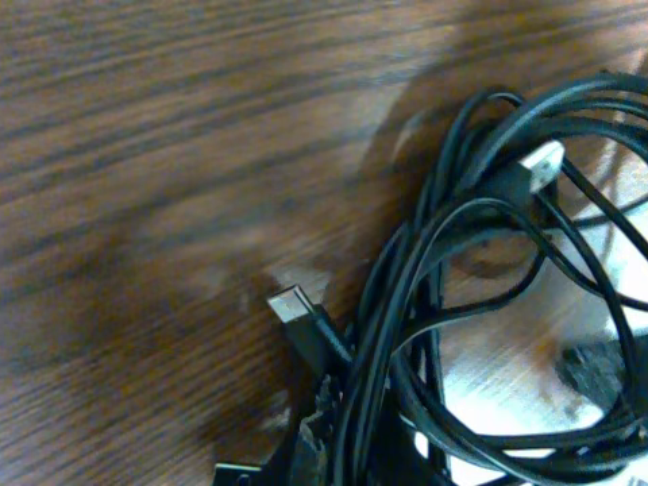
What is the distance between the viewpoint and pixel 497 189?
0.11 m

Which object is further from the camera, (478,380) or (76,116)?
(478,380)

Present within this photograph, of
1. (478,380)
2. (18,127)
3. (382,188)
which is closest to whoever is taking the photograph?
(18,127)

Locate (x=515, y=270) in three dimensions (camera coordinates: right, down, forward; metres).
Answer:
(0.061, 0.009, 0.134)

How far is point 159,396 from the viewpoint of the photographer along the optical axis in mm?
90

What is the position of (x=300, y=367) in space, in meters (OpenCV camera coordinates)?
(-0.005, 0.029, 0.103)

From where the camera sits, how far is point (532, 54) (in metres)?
0.13

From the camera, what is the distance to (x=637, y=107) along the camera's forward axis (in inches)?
5.00

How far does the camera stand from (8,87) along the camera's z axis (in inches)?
2.95

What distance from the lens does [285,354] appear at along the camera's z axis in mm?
101

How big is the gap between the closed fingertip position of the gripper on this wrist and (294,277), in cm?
3.0

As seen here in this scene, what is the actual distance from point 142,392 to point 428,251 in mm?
69

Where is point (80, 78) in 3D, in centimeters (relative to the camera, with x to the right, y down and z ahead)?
(-4.2, -2.8, 7.9)

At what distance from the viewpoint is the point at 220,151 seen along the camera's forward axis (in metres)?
0.09

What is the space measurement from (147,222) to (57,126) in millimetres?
22

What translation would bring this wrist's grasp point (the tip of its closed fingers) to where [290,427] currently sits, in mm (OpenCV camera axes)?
(-14, 8, 5)

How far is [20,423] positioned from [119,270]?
0.099ft

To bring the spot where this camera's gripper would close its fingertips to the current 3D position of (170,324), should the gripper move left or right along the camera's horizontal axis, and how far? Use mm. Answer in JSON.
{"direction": "left", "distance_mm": 37}

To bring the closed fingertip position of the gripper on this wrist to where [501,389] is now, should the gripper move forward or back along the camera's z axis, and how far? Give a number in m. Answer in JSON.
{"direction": "forward", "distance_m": 0.042}

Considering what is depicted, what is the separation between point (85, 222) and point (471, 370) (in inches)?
4.28

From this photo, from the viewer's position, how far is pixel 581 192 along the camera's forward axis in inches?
5.73

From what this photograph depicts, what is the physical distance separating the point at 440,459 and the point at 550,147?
91 mm

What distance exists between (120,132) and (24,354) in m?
0.04

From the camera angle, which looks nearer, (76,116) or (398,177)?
(76,116)

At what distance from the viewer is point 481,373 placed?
13.2 centimetres

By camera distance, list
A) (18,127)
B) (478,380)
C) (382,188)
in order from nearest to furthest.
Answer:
(18,127) → (382,188) → (478,380)

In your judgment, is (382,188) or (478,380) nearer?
(382,188)
